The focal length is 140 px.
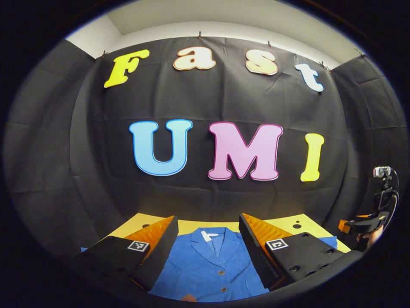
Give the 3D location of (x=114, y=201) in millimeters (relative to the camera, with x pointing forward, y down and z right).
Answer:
(767, 382, -648)

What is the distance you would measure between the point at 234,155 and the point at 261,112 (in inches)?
11.33

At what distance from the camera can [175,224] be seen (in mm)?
133

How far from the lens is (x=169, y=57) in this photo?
2.049 ft

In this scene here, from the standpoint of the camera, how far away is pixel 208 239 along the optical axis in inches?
21.67

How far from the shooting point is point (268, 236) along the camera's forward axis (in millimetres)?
83

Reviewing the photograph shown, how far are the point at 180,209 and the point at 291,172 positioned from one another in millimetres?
677

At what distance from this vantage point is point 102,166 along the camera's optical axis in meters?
0.713

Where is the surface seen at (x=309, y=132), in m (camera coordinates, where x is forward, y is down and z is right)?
(0.620, -0.145, 0.609)

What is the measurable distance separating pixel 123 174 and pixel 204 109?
0.626 m

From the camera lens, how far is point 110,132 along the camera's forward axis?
684mm

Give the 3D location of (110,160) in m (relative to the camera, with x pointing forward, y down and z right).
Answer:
(0.712, 0.040, -0.596)

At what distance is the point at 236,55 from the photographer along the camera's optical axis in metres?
0.615

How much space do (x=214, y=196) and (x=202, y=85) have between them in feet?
2.210

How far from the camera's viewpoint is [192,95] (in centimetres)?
65.2

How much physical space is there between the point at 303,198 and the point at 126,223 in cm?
108.5

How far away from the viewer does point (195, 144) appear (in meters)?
0.669

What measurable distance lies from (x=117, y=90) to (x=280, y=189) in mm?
1177
